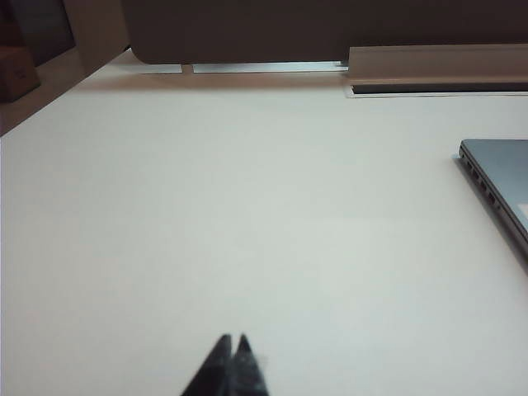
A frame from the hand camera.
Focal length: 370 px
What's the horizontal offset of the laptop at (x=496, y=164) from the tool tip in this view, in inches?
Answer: The left-right offset of the laptop at (x=496, y=164) with respect to the end effector is 9.3 in right.
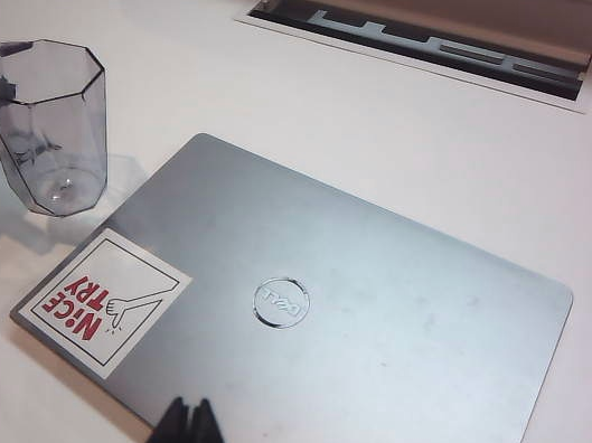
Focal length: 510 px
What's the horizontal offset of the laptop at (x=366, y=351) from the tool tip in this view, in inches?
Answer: The left-right offset of the laptop at (x=366, y=351) with respect to the end effector is 3.4 in right.
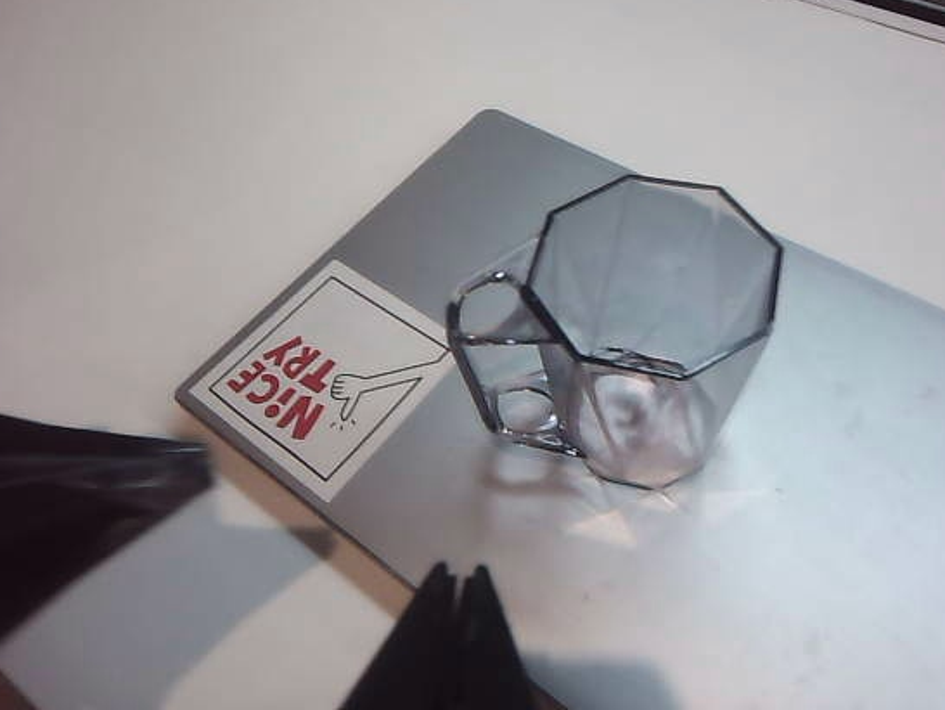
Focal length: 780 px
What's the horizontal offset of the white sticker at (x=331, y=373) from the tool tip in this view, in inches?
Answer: The left-right offset of the white sticker at (x=331, y=373) with respect to the end effector is 3.5 in left.
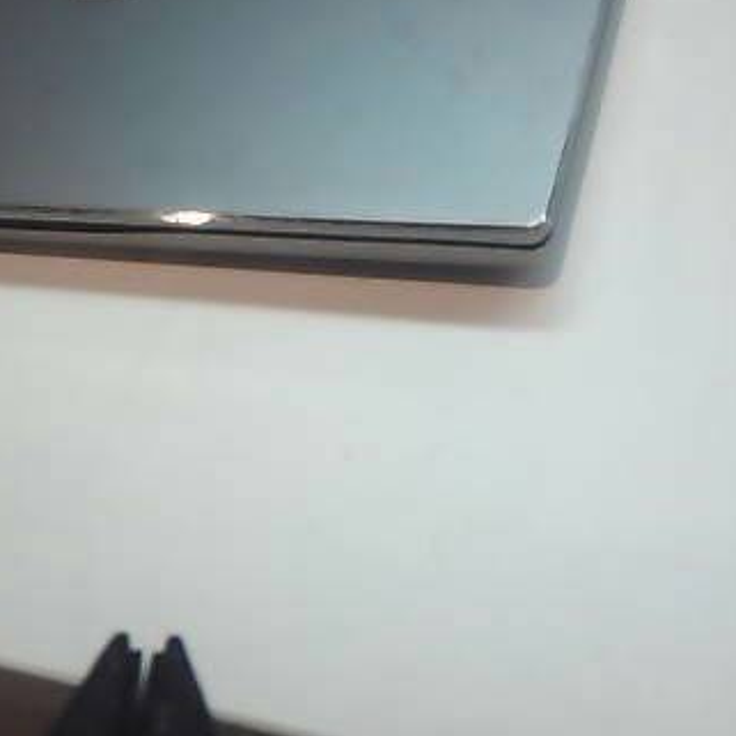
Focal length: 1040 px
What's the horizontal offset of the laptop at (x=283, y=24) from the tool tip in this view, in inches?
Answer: The left-right offset of the laptop at (x=283, y=24) with respect to the end effector is 0.6 in right.
